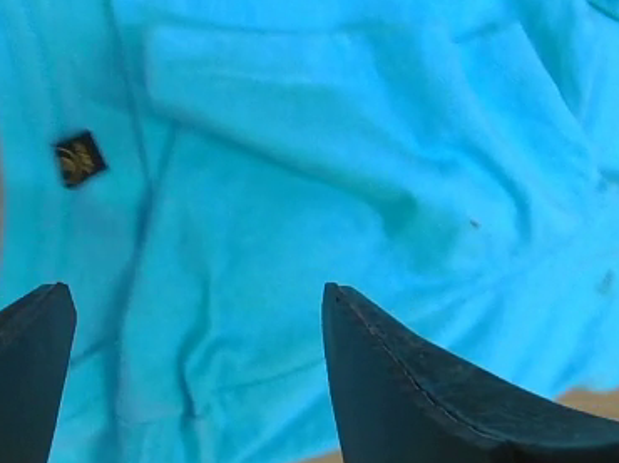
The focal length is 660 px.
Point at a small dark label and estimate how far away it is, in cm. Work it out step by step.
Position in the image: (81, 162)
Edges: (69, 139), (87, 179)
Size in pixels = √((87 - 69)² + (179 - 139)²) = 44 px
True size ≈ 1.5 cm
Distance from the camera = focal length · true size / size in pixels = 660 · 1.5 / 44 = 22.5 cm
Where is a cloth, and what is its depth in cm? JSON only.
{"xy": [424, 62], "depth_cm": 23.3}
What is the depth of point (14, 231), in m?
0.23
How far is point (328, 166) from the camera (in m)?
0.22
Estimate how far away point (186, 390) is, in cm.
24.6
